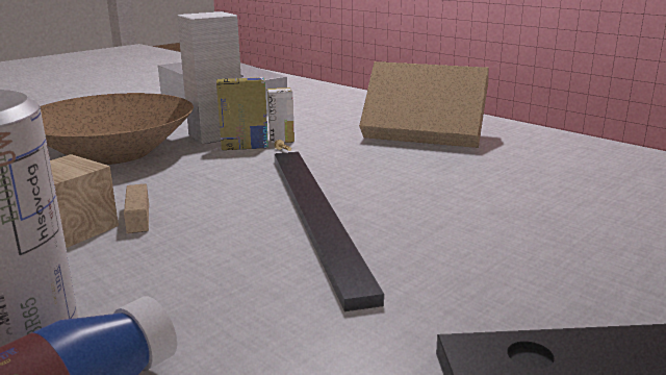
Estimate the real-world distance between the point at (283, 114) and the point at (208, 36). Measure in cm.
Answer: around 10 centimeters
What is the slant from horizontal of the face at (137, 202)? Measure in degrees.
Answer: around 0 degrees
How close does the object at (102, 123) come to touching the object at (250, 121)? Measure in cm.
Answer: around 2 centimeters
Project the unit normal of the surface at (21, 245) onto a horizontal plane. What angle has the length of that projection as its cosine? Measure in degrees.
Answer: around 0 degrees
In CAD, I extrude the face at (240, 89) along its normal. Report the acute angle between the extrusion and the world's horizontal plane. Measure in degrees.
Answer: around 0 degrees
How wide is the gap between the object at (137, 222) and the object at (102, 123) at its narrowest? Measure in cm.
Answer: around 6 centimeters
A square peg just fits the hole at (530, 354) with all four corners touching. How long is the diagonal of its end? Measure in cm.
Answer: around 2 centimeters
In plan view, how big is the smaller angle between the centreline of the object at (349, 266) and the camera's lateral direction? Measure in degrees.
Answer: around 76 degrees
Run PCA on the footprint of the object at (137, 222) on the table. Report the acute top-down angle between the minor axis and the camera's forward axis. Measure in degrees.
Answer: around 75 degrees
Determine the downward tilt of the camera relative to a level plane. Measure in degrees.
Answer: around 22 degrees
